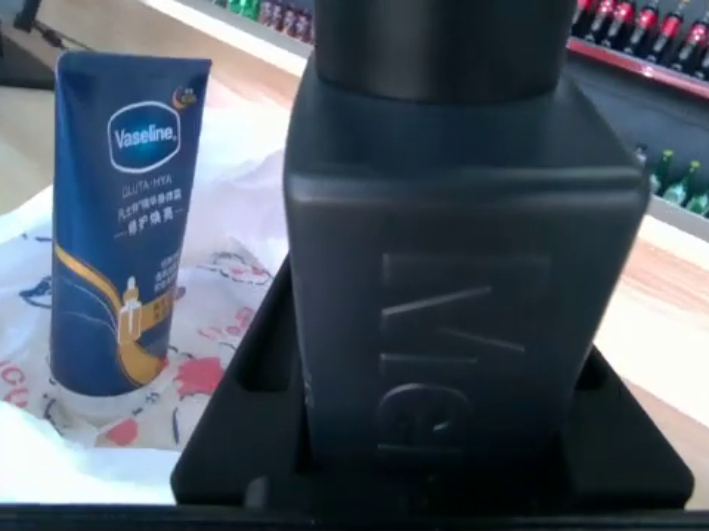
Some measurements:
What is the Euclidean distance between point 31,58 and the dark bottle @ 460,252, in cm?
83.3 cm

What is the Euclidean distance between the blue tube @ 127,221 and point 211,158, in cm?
13.3 cm

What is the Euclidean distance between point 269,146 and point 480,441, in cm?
29.6 cm

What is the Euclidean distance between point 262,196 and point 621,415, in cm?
35.2 cm

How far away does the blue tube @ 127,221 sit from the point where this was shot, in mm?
The depth is 220 mm.

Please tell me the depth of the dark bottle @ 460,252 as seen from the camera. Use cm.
Somewhere near 5.1 cm.

